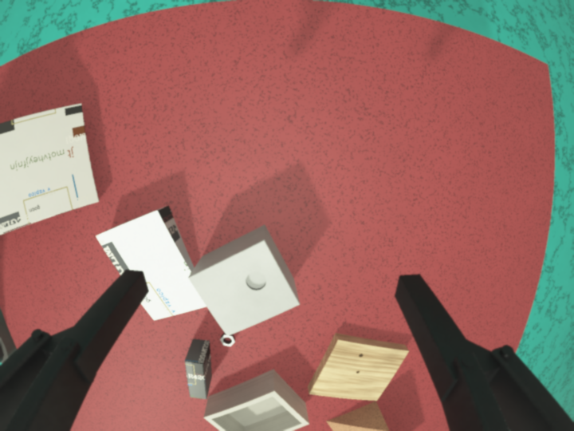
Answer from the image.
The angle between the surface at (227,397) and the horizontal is 90°.
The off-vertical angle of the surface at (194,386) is 90°.
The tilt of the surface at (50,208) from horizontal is 40°.
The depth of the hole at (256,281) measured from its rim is 0.3 centimetres.
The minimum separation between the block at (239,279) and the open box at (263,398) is 8.7 centimetres.
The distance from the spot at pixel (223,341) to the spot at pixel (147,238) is 12.4 centimetres.
